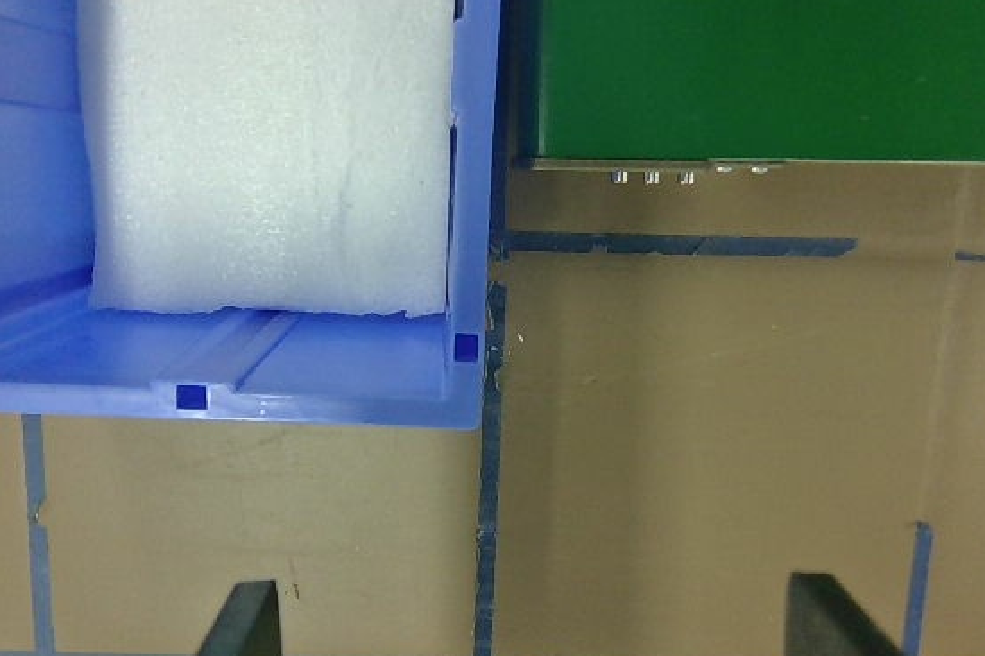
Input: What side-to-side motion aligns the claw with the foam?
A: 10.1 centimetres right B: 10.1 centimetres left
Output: B
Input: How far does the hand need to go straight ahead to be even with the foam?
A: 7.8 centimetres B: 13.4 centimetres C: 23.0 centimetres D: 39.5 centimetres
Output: C
